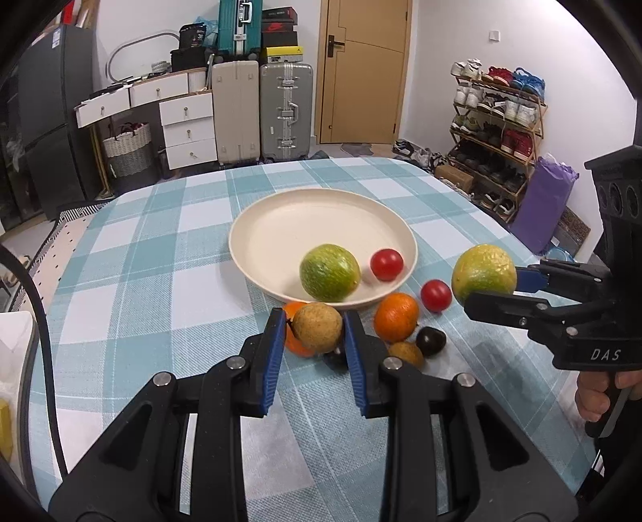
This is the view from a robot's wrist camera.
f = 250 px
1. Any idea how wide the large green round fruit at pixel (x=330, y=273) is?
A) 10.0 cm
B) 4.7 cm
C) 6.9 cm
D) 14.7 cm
B
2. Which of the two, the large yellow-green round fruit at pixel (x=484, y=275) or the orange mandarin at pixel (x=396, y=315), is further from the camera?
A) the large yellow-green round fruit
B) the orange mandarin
B
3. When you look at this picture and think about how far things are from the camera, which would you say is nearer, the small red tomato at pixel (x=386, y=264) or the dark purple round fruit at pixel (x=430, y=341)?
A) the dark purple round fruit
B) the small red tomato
A
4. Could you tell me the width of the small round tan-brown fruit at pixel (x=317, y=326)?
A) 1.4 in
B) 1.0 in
B
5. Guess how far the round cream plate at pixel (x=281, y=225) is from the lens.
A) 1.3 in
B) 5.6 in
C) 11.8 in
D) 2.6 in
C
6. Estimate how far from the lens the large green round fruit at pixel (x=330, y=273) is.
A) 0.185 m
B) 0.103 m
A
